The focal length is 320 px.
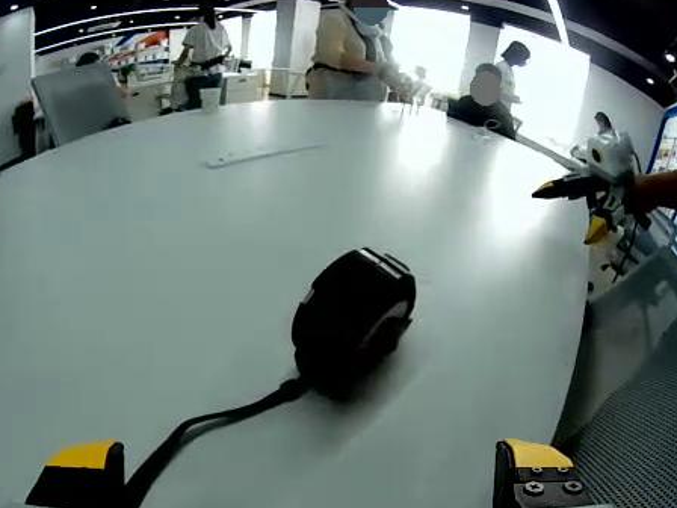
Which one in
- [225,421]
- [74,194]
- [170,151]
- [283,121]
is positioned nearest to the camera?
[225,421]

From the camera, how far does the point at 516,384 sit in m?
0.24

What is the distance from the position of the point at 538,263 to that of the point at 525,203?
0.30 metres

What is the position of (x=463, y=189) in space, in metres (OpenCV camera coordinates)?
(0.253, -0.137, 0.614)

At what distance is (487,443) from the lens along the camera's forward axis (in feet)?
0.62

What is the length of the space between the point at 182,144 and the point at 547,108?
502.2 cm

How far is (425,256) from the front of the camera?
0.38 metres

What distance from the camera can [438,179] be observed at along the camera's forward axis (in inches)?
25.18

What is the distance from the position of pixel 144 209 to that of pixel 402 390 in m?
0.39

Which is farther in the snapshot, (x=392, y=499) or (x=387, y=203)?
(x=387, y=203)

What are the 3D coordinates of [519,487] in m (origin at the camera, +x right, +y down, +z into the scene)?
(0.056, 0.066, 0.065)

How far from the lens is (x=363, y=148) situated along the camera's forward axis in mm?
721

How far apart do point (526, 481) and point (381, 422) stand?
0.14 meters

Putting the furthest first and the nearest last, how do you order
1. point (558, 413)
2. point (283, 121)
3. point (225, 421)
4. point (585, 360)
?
point (283, 121)
point (585, 360)
point (558, 413)
point (225, 421)

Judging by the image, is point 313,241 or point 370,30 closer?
point 313,241

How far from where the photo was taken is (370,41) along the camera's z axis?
1.43m

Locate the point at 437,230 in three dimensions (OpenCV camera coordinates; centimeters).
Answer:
(13.9, -3.6, 43.9)

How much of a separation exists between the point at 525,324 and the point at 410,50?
18.901 ft

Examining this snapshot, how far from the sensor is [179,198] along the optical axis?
1.345 feet

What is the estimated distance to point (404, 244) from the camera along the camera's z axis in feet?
1.28

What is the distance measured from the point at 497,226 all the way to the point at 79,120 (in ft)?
4.12

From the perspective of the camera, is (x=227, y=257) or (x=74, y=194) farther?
(x=74, y=194)

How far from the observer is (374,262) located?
190 millimetres
